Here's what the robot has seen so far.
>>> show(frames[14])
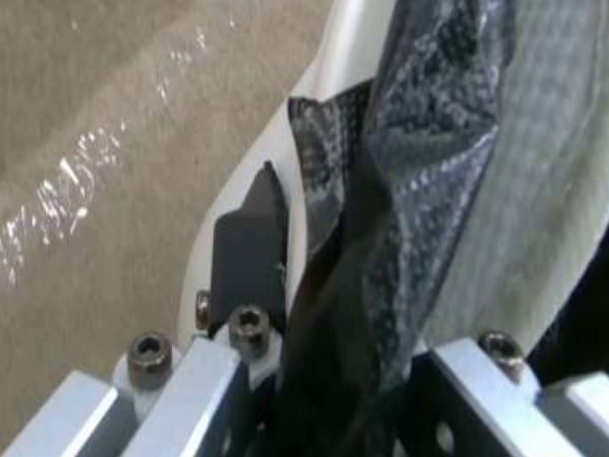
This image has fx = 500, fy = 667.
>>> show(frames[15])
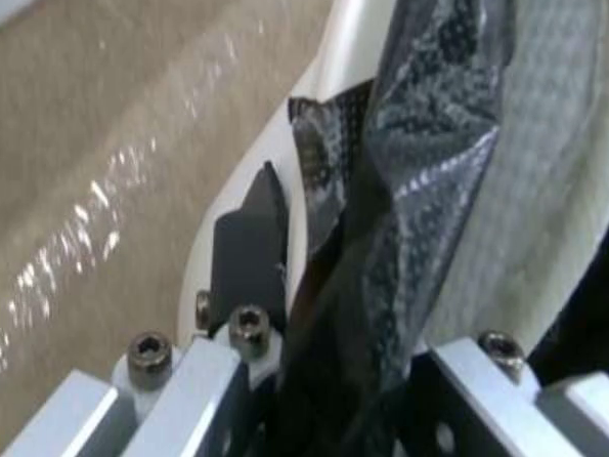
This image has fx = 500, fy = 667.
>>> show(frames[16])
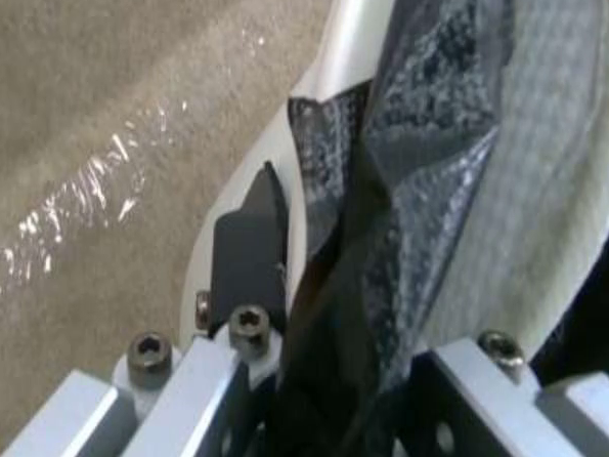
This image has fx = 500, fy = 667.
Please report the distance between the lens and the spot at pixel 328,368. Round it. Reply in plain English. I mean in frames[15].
Looking through the camera, the spot at pixel 328,368 is about 9 cm away.
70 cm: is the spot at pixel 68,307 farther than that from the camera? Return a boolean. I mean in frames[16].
false
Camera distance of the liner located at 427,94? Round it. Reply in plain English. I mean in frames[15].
The liner located at 427,94 is at a depth of 9 cm.
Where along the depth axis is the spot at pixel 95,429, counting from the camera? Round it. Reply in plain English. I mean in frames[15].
The range from the camera to the spot at pixel 95,429 is 7 cm.
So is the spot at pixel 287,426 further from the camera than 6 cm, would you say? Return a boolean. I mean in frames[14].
true
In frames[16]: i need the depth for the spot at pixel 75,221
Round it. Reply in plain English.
From where the picture was taken, the spot at pixel 75,221 is about 40 cm away.
